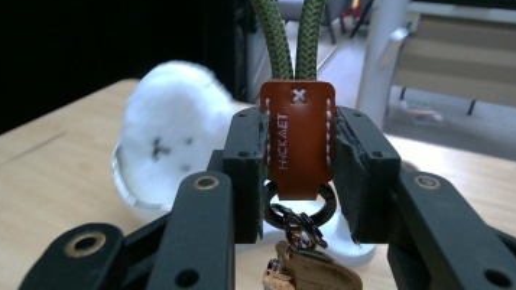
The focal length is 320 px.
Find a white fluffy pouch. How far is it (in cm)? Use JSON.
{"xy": [179, 111], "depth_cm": 27.0}
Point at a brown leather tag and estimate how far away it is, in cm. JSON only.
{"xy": [297, 101], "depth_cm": 9.5}
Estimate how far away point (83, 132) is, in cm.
47.1
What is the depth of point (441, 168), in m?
0.423
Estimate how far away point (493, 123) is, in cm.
189.8
